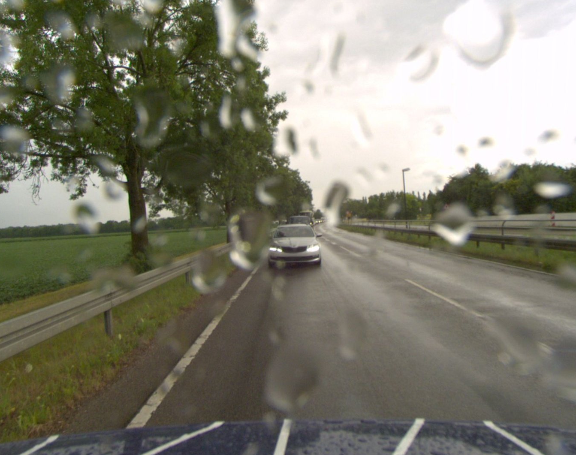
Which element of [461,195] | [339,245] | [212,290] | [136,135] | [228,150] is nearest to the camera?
[212,290]

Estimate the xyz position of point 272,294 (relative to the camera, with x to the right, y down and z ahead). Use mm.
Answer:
(-330, 1504, 8816)

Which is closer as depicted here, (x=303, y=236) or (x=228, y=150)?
(x=303, y=236)

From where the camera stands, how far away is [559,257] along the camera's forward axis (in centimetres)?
1238

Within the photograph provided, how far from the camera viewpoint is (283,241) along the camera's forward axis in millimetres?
13383

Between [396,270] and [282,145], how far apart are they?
23.7 m

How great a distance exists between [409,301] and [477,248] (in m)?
10.7

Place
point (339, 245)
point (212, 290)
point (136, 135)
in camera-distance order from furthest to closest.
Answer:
point (339, 245), point (136, 135), point (212, 290)

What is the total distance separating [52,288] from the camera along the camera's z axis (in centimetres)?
1852

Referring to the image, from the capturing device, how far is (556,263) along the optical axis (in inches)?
419

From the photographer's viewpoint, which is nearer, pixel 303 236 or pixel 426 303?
pixel 426 303

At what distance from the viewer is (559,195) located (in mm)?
28963

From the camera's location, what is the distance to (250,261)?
623 inches

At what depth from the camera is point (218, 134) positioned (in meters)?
16.7

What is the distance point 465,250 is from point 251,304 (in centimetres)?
1184

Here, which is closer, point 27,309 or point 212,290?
point 212,290

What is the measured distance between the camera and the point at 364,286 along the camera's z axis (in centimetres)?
936

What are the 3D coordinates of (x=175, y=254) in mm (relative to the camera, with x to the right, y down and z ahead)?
(-11006, 2594, 38231)

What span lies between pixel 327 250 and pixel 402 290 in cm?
1150

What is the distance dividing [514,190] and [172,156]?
94.5 ft

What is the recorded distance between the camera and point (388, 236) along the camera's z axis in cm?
2998

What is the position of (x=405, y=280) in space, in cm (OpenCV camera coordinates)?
(306, 137, 1016)

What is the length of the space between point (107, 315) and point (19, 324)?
8.01 m
